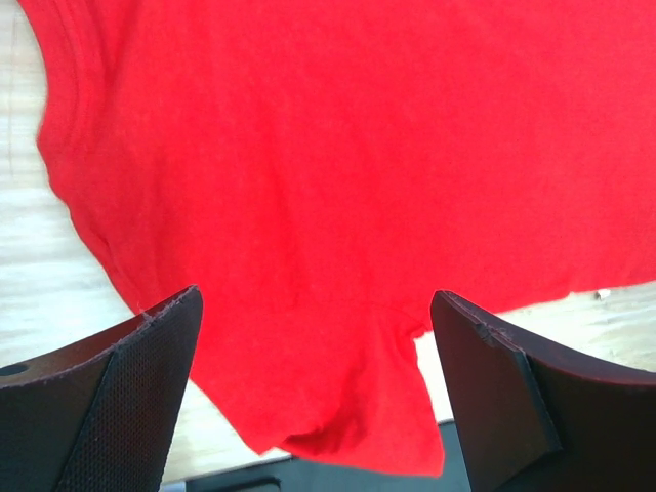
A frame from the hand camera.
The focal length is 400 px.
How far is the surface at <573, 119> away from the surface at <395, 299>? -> About 24.9 cm.
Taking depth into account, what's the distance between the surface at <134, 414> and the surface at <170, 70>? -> Best guess: 25.9 cm.
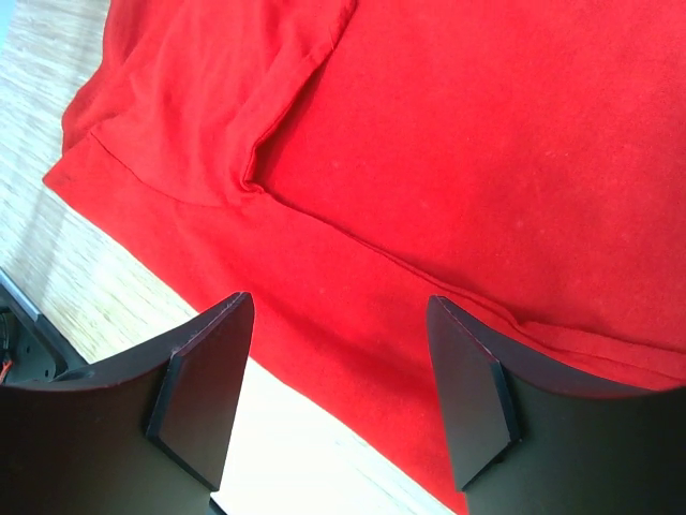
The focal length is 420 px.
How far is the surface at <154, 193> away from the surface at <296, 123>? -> About 13.1 cm.
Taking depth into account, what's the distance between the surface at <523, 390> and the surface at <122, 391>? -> Best guess: 6.6 cm.
